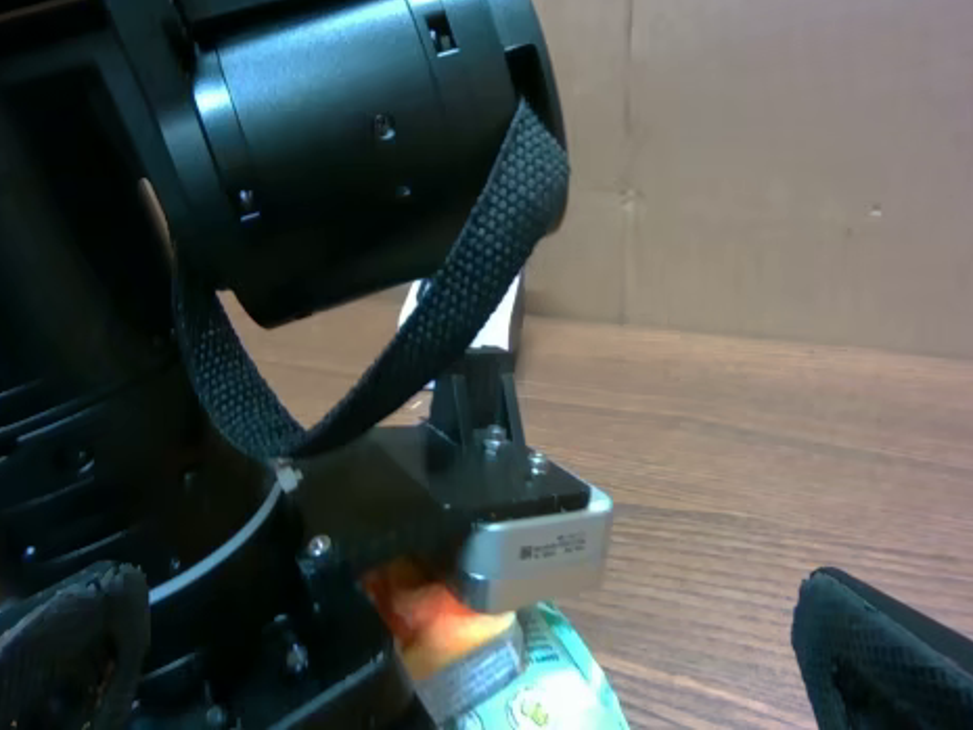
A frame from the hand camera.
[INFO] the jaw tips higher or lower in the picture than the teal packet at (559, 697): higher
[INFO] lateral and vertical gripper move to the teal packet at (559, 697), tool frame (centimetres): right 2 / down 7
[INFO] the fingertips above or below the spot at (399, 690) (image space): above
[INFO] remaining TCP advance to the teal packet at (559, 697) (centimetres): 4
